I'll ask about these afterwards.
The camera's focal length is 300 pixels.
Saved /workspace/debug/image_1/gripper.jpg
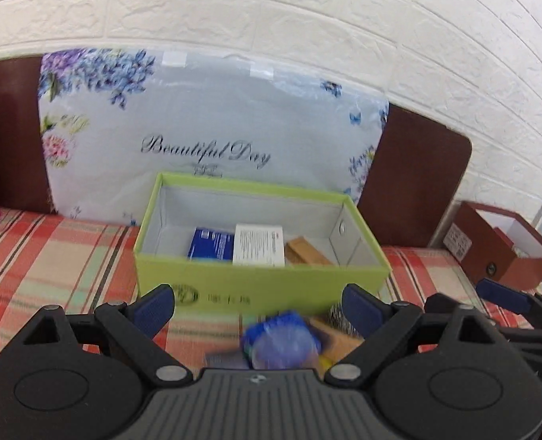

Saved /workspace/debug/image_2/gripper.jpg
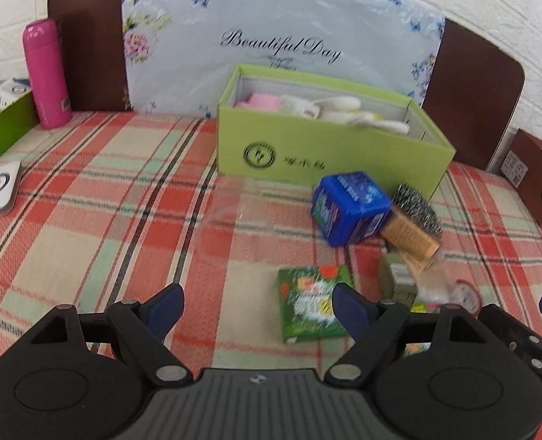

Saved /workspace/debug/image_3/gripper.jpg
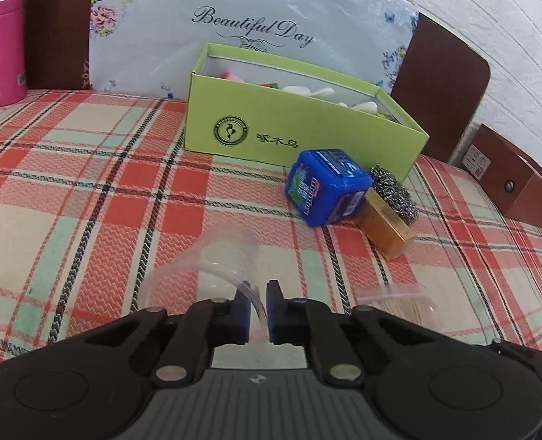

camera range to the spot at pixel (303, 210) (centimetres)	27.7
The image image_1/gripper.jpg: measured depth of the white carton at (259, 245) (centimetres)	39.5
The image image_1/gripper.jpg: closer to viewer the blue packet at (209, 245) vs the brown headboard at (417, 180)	blue packet
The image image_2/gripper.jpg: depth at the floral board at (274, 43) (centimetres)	37.2
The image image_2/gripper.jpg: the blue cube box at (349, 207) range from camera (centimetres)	25.8
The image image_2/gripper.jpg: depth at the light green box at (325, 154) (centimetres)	31.7
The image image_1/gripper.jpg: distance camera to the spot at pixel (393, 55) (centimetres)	35.5
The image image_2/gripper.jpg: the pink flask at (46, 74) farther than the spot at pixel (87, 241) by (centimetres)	7.9
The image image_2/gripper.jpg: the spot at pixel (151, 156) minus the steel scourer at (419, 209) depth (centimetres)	4.9
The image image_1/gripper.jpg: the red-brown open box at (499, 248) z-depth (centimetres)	41.8
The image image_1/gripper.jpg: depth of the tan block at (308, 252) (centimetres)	41.2
